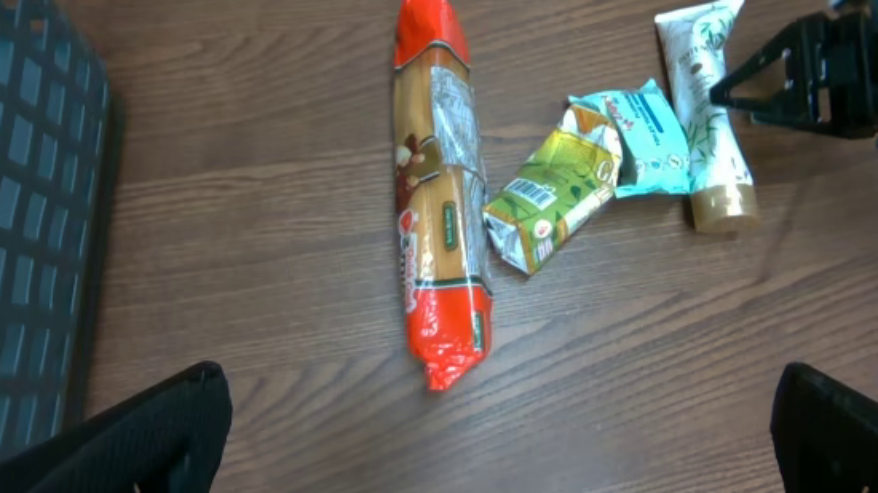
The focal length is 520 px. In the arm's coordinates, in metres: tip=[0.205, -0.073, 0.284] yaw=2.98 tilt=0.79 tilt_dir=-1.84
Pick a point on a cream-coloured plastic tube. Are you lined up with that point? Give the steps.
Cream-coloured plastic tube: pixel (693, 29)
Going straight down, the gripper lands at: (446, 385)
Gap right in the image ≈ 0.196 m
Gap up in the image ≈ 0.282 m
Image right, in the arm's axes = (cos(yaw), sin(yaw)) = (cos(2.98), sin(2.98)) = (-0.987, 0.161)
Image up, in the arm's axes = (-sin(yaw), cos(yaw)) = (-0.161, -0.987)
Move = gap right * image right + gap up * image up = 0.196 * (-0.987, 0.161) + 0.282 * (-0.161, -0.987) = (-0.239, -0.247) m
Goal = tip + move = (0.205, -0.073) + (-0.239, -0.247) = (-0.034, -0.320) m
Length of the move = sqrt((-0.239)^2 + (-0.247)^2) = 0.344 m
Lined up (within 0.02 m)? 0.344 >= 0.02, so no
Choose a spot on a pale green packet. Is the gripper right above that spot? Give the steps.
Pale green packet: pixel (655, 166)
Going straight down, the gripper lands at: (446, 385)
Gap right in the image ≈ 0.147 m
Gap up in the image ≈ 0.153 m
Image right, in the arm's axes = (cos(yaw), sin(yaw)) = (cos(2.98), sin(2.98)) = (-0.987, 0.161)
Image up, in the arm's axes = (-sin(yaw), cos(yaw)) = (-0.161, -0.987)
Move = gap right * image right + gap up * image up = 0.147 * (-0.987, 0.161) + 0.153 * (-0.161, -0.987) = (-0.170, -0.127) m
Goal = tip + move = (0.205, -0.073) + (-0.170, -0.127) = (0.035, -0.200) m
Length of the move = sqrt((-0.170)^2 + (-0.127)^2) = 0.212 m
Lined up (within 0.02 m)? 0.212 >= 0.02, so no
